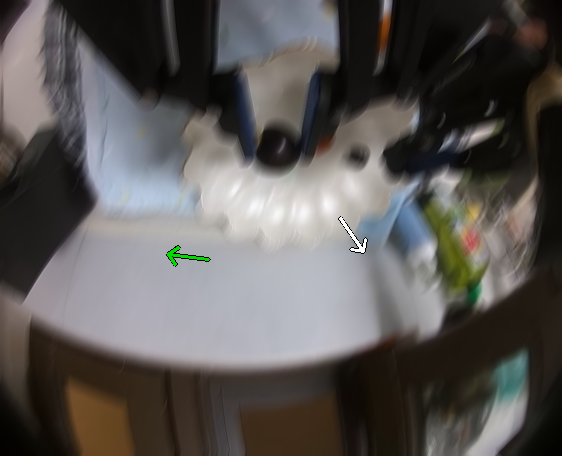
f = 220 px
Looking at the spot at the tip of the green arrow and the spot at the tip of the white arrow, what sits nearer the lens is the spot at the tip of the green arrow.
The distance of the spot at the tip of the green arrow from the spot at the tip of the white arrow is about 13.3 inches.
